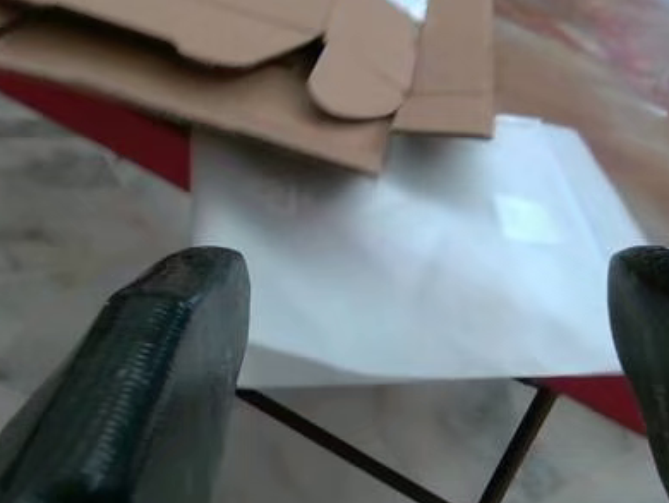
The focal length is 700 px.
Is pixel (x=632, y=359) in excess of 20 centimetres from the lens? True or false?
false
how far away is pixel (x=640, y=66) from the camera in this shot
~28.1 centimetres
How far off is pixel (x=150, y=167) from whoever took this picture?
~18.6 centimetres
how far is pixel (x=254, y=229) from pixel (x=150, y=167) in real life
~4.4 centimetres
